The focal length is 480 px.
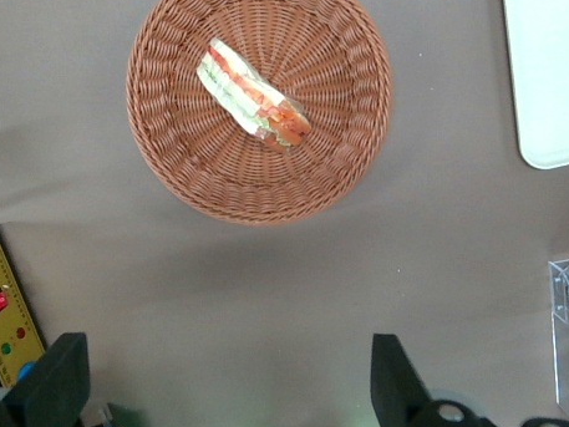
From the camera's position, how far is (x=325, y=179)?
57.3 cm

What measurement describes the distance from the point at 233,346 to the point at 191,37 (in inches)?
16.07

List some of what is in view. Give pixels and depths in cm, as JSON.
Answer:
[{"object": "basket", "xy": [168, 148], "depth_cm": 56.2}]

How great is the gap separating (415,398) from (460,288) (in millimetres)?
576

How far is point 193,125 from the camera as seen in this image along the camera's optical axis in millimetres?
576

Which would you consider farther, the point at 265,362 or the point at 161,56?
the point at 265,362

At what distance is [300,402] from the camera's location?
27.56 inches

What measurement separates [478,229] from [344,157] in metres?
0.208

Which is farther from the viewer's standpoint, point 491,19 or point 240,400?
point 240,400

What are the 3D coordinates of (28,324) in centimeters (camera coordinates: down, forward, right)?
(14.6, 63.3, -33.9)

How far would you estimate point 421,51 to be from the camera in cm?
56.5

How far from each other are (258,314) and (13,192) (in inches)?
14.02

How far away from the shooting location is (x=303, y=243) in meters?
0.632

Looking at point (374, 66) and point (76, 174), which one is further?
point (76, 174)

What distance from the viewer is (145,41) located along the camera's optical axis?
50.4 cm

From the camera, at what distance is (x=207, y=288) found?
64.8 centimetres

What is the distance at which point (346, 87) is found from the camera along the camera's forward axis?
0.565 m

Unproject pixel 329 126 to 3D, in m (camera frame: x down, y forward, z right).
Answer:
(-0.105, 0.579, 0.054)
